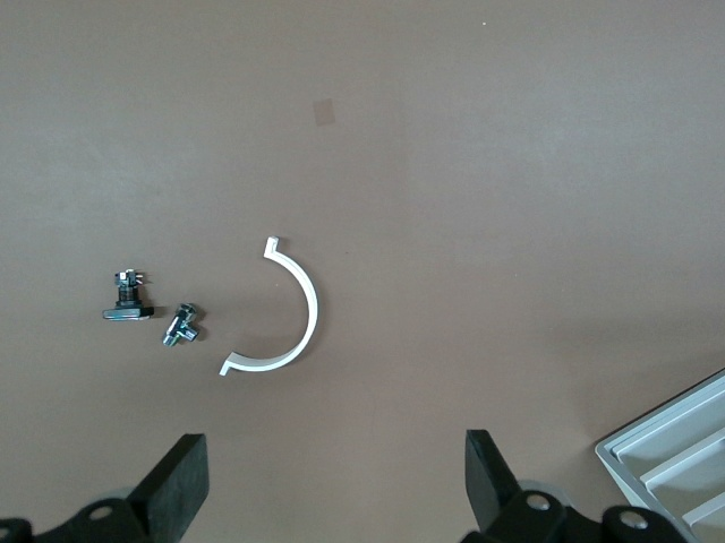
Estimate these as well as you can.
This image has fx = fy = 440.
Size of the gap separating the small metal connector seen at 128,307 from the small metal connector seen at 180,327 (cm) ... 2.8
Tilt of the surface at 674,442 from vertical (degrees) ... 84
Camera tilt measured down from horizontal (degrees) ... 81
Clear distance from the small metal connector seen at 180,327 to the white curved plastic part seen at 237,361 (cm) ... 4.7
